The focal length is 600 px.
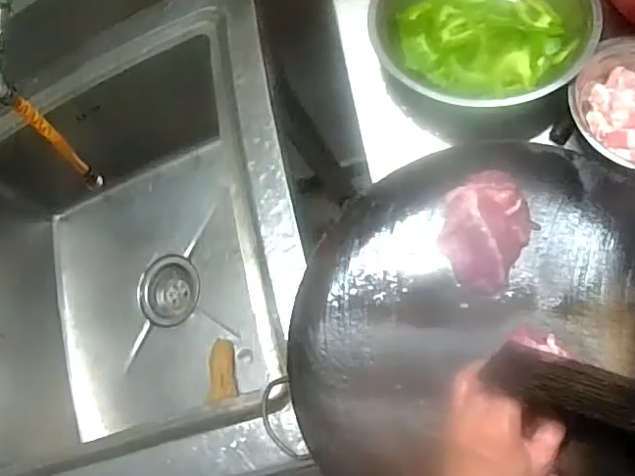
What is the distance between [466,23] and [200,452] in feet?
1.663

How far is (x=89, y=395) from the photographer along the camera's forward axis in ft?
2.881

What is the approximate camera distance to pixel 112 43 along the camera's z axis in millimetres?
766

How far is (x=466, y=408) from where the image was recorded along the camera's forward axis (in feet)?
1.357

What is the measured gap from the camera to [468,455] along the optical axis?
0.391 meters

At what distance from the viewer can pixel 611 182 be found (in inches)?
19.11

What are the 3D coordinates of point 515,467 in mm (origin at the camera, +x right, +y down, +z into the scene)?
(133, 159, 378)

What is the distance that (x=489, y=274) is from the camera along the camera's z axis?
0.483m

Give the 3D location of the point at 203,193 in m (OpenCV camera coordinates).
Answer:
(-0.183, -0.072, 0.944)

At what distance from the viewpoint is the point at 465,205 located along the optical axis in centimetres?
49.5

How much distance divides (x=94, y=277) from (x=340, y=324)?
58.1cm

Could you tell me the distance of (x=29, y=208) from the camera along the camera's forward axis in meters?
0.959

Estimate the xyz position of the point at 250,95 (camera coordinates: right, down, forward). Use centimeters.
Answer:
(-7.9, -15.8, 65.9)

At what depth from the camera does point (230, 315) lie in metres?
0.881
